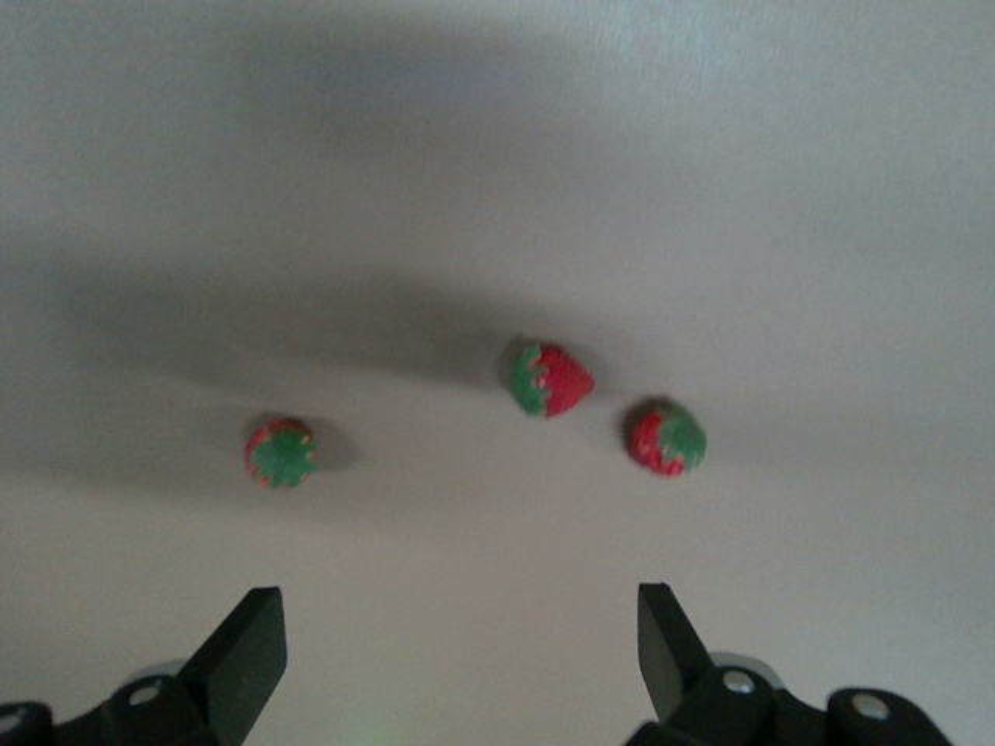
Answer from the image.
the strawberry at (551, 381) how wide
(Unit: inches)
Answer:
My estimate is 1.3 in.
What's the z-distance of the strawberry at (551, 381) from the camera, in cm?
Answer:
Somewhere near 25.5 cm.
